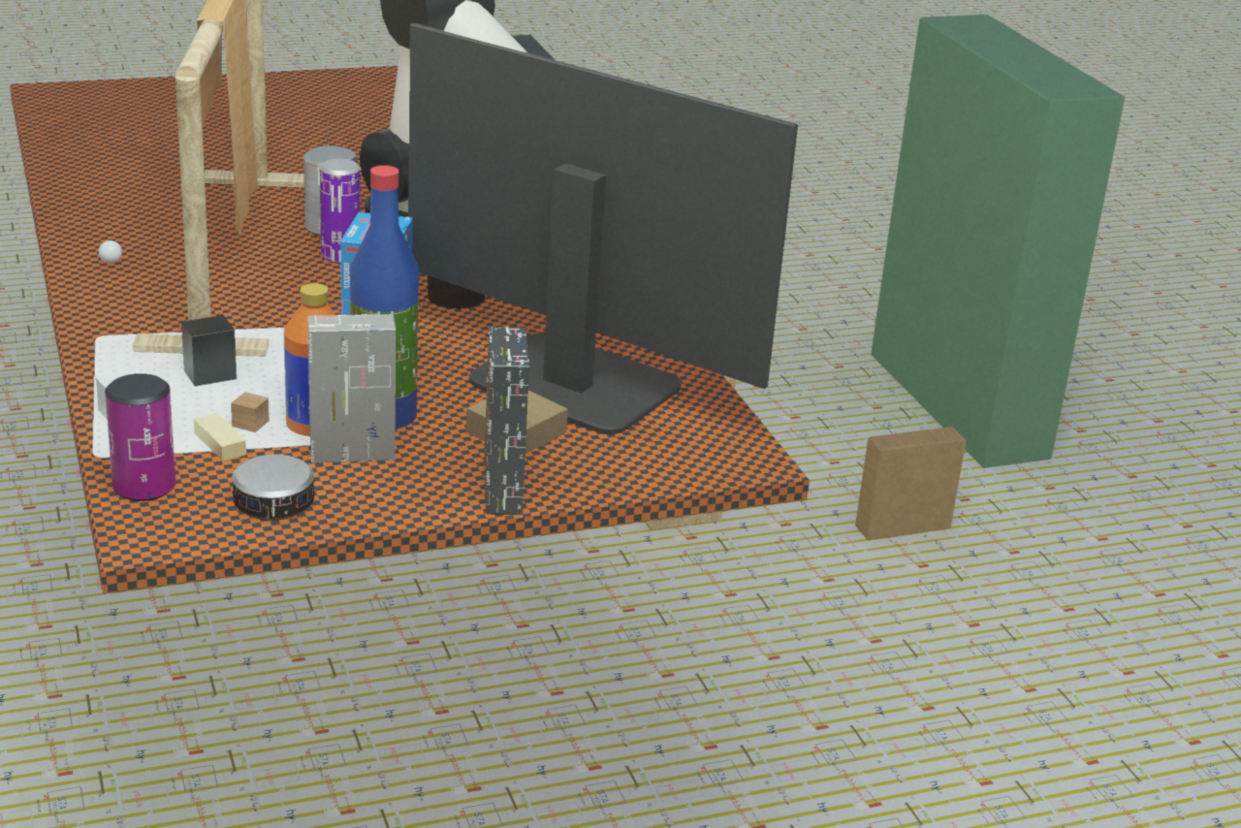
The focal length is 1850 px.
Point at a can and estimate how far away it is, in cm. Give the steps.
Pixel: (141, 436)
Endpoints: (136, 373), (145, 501)
Apparent size = √((145 - 136)² + (501 - 373)²) = 128 px
Actual size ≈ 13.5 cm
Depth = focal length · actual size / apparent size = 1850 · 13.5 / 128 = 195.1 cm
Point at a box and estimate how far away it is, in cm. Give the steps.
Pixel: (352, 387)
Endpoints: (310, 389), (395, 387)
Apparent size = √((395 - 310)² + (389 - 387)²) = 85 px
Actual size ≈ 9.1 cm
Depth = focal length · actual size / apparent size = 1850 · 9.1 / 85 = 198.1 cm
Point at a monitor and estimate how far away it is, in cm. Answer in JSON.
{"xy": [598, 218], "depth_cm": 210.3}
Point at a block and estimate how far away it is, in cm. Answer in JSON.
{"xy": [249, 412], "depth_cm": 207.4}
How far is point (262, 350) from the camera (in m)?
2.241
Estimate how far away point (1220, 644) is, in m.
3.301
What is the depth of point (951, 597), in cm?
337.7
